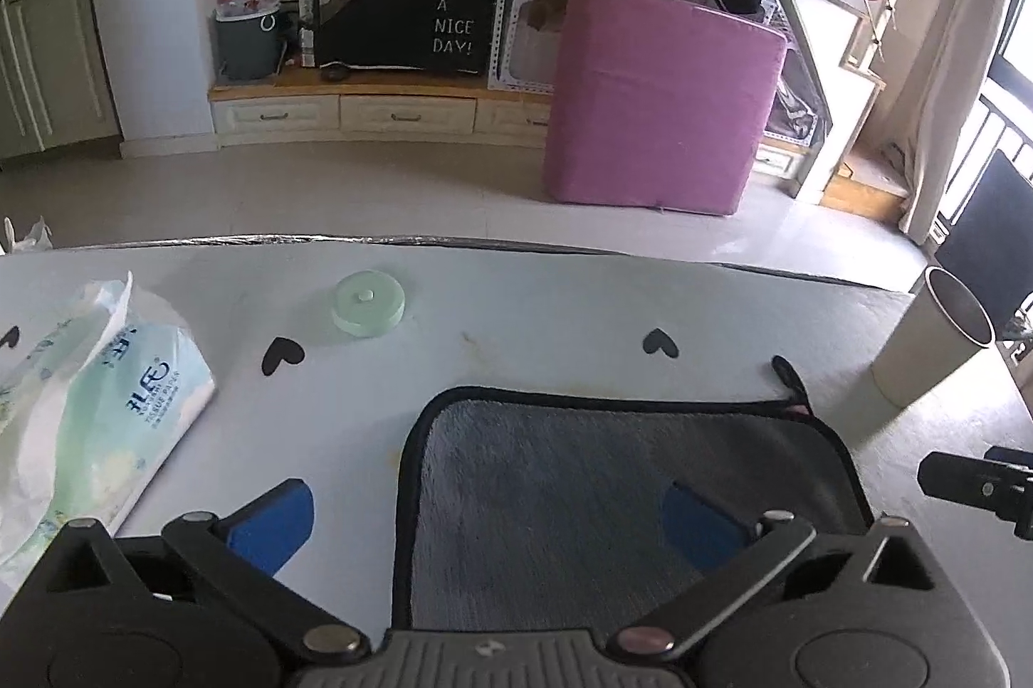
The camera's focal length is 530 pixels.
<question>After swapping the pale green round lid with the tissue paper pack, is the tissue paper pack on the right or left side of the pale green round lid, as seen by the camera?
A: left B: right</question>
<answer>B: right</answer>
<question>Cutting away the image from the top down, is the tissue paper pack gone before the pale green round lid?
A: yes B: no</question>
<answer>B: no</answer>
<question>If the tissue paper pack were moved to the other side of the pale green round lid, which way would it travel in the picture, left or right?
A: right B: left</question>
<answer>A: right</answer>
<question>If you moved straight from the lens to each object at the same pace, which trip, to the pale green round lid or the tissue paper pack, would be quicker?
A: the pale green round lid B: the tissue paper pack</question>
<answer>B: the tissue paper pack</answer>
